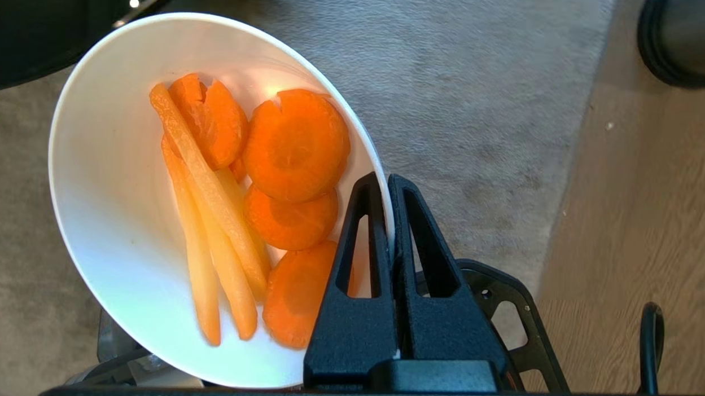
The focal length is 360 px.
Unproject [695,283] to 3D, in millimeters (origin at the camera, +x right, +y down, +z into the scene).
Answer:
(735, 183, 763)

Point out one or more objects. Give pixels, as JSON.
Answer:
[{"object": "dish", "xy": [106, 219]}]

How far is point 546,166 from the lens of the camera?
71.4 centimetres

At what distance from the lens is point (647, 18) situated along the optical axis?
63.3 centimetres

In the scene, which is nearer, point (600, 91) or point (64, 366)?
point (600, 91)

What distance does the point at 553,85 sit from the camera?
67.7cm

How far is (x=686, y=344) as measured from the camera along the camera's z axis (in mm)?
797

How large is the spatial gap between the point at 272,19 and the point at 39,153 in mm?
578

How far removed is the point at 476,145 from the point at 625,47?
316mm

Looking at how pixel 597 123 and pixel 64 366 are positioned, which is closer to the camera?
pixel 597 123

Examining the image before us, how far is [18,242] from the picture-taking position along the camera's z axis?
0.832 meters

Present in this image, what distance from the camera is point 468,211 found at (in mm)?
745

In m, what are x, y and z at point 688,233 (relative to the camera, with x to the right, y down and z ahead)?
(0.696, 0.073, 0.737)

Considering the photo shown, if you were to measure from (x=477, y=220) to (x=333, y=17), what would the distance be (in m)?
0.490

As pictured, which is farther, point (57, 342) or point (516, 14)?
point (57, 342)

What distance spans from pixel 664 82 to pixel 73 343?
55.54 inches

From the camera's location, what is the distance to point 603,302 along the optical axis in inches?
30.78

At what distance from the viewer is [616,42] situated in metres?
0.654
